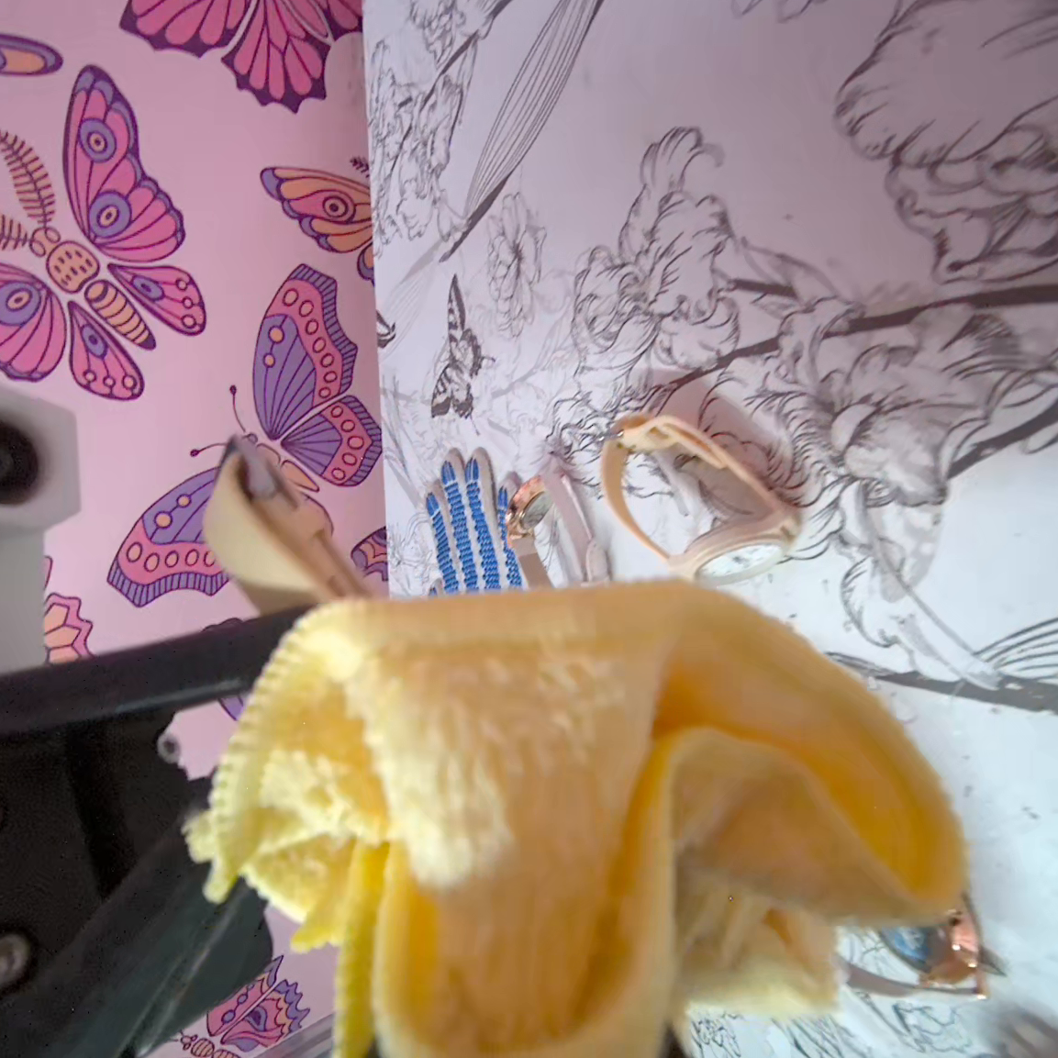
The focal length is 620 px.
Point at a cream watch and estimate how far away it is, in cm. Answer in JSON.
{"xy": [772, 536], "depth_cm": 18.6}
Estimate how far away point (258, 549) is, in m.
0.11
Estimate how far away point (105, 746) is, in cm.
11.9
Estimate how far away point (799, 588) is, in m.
0.20
